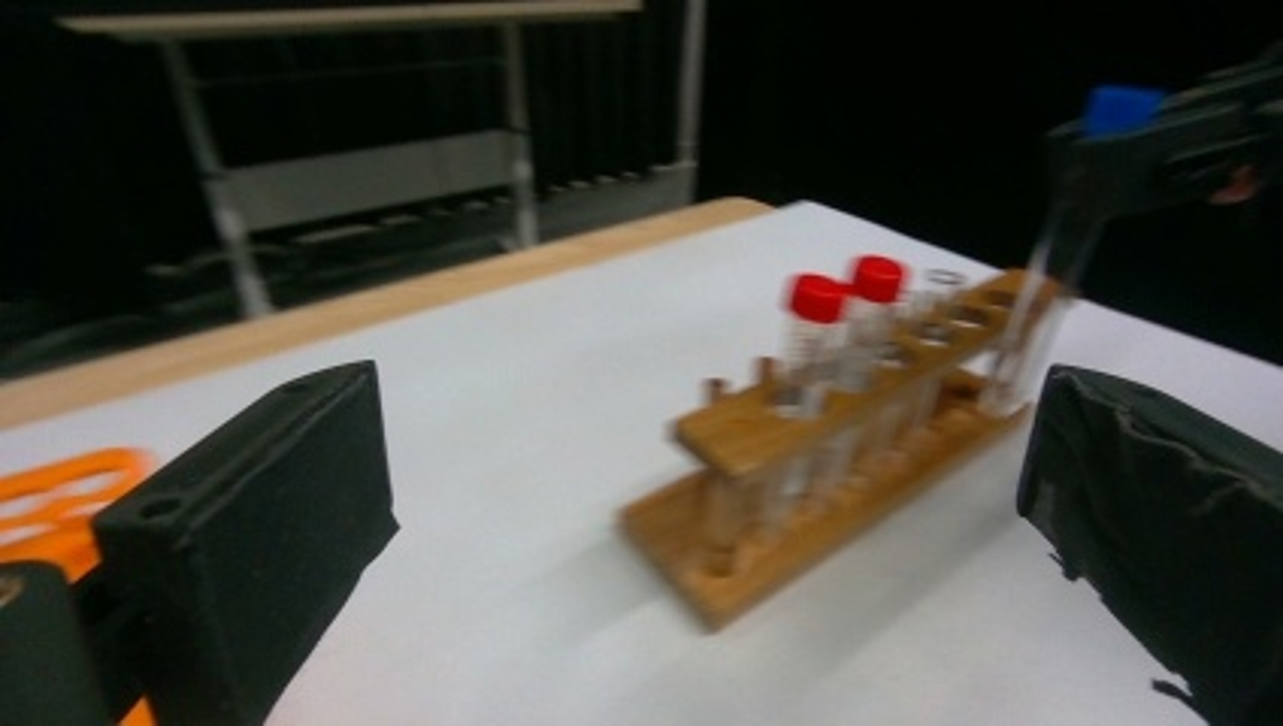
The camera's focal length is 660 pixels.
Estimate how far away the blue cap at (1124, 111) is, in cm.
18.9
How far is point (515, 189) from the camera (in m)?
1.87
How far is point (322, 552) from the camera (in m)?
0.07
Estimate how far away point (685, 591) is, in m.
0.27
